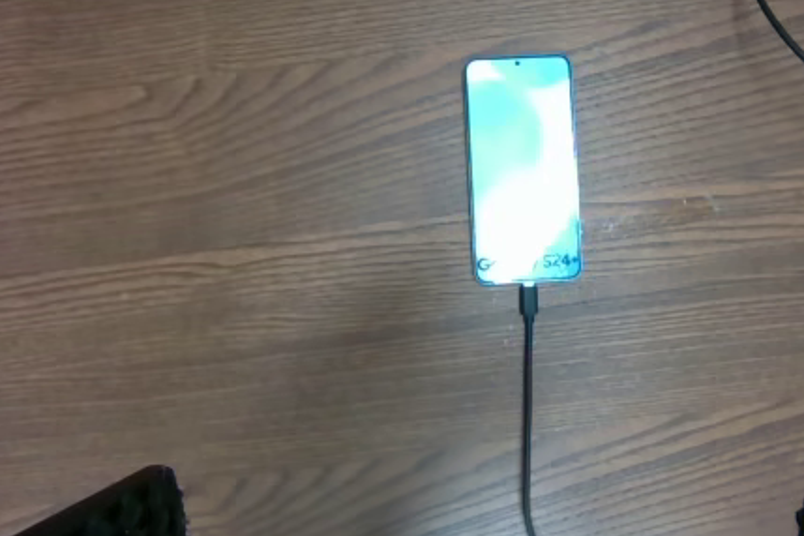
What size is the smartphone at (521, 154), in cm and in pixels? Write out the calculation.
Physical span ≈ 15.6 cm
Opposite edges: (517, 56), (528, 281)
Span in pixels = sqrt((528 - 517)^2 + (281 - 56)^2) = 225 px
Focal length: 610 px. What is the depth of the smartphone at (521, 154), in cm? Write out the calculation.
Depth = focal length * physical span / span in pixels = 610 * 15.6 / 225 = 42.3 cm
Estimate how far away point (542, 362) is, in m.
0.435
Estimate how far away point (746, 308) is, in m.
0.438
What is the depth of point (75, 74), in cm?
42.2
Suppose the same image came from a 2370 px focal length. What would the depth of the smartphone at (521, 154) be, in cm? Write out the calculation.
Depth = focal length * physical span / span in pixels = 2370 * 15.6 / 225 = 164.3 cm
